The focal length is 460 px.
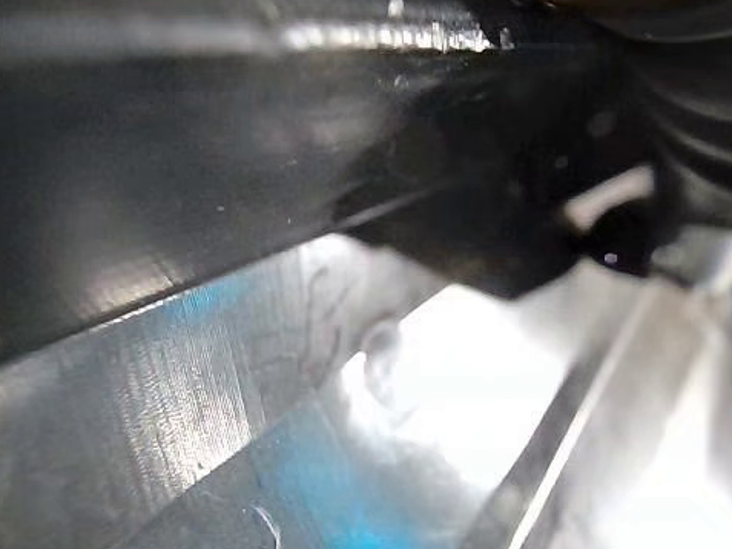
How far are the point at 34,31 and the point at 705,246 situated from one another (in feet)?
0.372

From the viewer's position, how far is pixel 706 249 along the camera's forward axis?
0.092 meters

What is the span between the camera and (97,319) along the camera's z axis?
79mm

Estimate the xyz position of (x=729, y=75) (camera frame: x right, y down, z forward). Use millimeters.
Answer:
(60, -33, 71)

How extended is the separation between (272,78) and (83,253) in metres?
0.039

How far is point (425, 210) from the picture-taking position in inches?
3.68

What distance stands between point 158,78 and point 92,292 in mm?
34

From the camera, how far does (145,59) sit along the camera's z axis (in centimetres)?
6.4

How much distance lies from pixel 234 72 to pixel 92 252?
0.116 ft

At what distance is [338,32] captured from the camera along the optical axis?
61mm

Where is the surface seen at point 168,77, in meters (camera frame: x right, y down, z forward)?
(-0.029, -0.030, 0.073)

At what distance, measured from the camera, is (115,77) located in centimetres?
7.1

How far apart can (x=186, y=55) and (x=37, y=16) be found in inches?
0.74

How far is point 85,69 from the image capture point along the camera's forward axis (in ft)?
0.219

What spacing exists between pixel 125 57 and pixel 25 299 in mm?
36

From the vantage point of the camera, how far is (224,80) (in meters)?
0.066

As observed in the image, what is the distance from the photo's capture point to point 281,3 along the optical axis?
0.057 meters

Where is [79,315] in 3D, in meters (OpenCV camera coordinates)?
(-0.044, 0.006, 0.077)
